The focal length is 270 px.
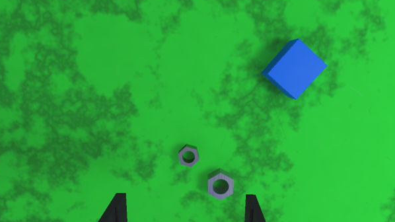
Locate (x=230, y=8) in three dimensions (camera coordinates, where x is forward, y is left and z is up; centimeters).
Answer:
(25.2, -3.1, 9.7)

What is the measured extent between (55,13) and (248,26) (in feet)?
0.60

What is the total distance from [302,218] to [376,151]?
0.10 meters

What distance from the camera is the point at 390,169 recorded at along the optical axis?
278mm

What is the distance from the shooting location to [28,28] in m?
0.26

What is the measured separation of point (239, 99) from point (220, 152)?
58mm

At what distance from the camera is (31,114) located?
272 mm

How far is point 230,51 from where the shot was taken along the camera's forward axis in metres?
0.26

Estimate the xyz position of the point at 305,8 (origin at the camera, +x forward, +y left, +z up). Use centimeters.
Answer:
(25.1, -10.2, 9.7)

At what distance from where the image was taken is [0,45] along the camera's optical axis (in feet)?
0.85

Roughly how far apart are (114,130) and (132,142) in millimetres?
22

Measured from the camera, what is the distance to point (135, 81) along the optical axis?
0.27 meters

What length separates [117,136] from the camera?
0.901 ft

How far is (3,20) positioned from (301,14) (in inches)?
11.20

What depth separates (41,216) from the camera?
11.45 inches

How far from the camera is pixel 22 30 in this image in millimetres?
258

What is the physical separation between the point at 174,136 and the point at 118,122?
0.193 ft

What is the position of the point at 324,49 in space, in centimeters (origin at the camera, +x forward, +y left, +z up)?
(25.7, -12.4, 6.0)
